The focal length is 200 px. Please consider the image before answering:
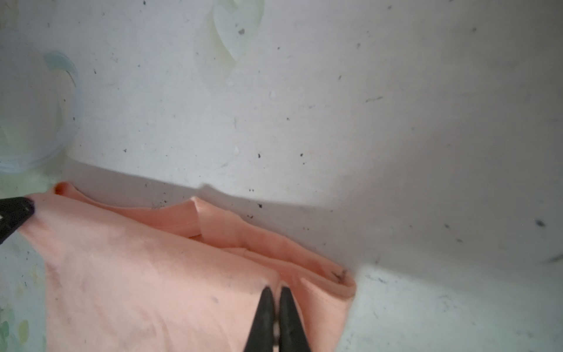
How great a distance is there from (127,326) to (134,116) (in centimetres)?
16.5

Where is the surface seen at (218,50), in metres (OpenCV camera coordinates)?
(-0.036, -0.078, 0.121)

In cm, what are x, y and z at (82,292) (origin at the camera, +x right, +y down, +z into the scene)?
(-18.4, 9.4, 18.6)

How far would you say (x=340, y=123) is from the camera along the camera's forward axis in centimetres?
10.1

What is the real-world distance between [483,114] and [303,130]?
0.08 meters

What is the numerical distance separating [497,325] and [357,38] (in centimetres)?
13.9

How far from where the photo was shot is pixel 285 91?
109mm

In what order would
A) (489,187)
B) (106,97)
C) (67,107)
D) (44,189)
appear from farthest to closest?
(44,189), (67,107), (106,97), (489,187)

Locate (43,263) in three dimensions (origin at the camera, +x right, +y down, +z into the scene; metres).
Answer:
(-0.237, 0.074, 0.200)

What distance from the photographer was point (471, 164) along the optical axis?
3.33 inches

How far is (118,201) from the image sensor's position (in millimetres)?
173

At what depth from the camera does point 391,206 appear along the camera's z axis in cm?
9.8

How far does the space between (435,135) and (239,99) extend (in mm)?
103

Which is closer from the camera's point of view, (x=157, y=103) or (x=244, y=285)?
(x=244, y=285)

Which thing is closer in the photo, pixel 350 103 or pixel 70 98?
pixel 350 103

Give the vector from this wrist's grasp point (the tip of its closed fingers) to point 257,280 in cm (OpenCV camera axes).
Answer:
(-0.9, -0.4, 0.9)

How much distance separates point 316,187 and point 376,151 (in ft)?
0.11

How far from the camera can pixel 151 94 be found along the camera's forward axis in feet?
0.47

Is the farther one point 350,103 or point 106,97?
point 106,97

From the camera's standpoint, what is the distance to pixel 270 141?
0.381ft

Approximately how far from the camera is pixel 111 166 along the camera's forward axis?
0.17 metres

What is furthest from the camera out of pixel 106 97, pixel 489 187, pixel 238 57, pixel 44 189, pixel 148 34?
pixel 44 189

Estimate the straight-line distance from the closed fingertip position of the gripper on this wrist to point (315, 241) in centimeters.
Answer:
3.7

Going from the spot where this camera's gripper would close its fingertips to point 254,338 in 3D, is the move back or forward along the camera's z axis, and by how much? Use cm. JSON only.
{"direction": "back", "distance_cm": 3.1}

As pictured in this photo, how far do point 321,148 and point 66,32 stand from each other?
0.24m

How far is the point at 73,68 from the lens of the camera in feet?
0.56

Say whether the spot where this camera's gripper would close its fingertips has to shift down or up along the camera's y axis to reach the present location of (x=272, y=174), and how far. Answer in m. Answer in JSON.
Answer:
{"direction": "up", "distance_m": 0.057}
